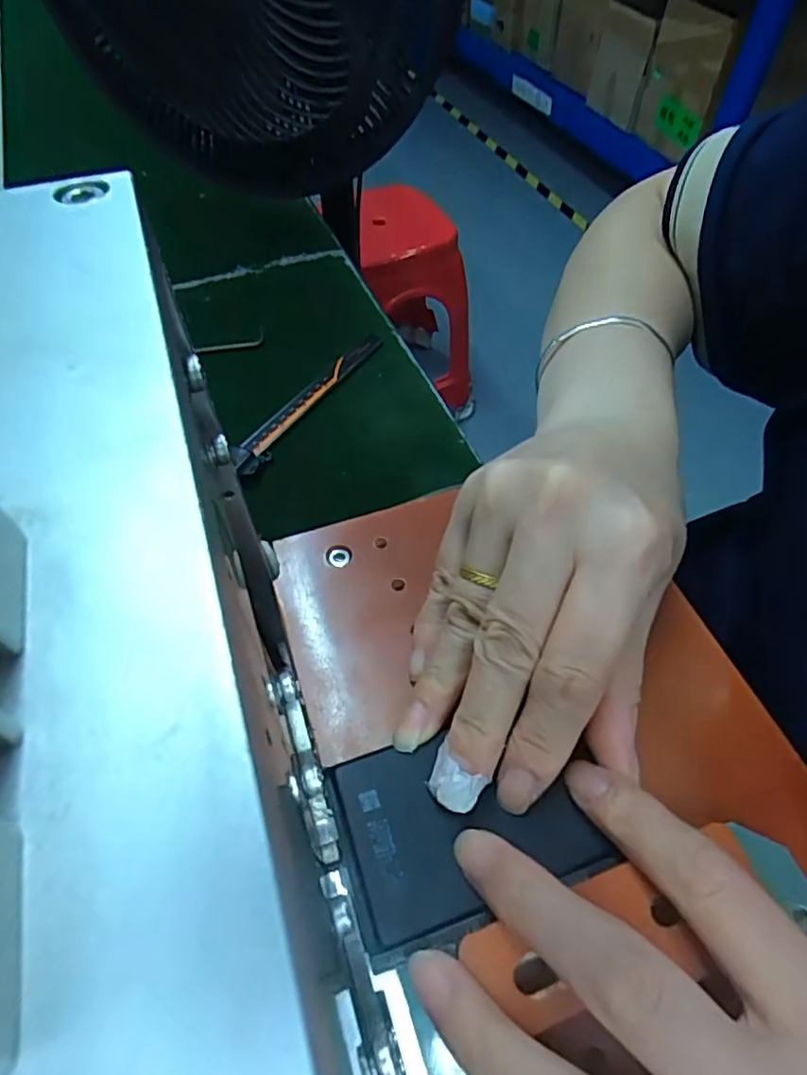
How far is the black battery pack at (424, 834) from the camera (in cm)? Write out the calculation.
Edges: (377, 951), (620, 856)
Real size ≈ 7.3 cm
Apparent size = √((620 − 377)² + (951 − 856)²) = 261 px
Focal length ≈ 600 px
Distance from the camera = focal length × real size / apparent size = 600 × 7.3 / 261 = 16.8 cm
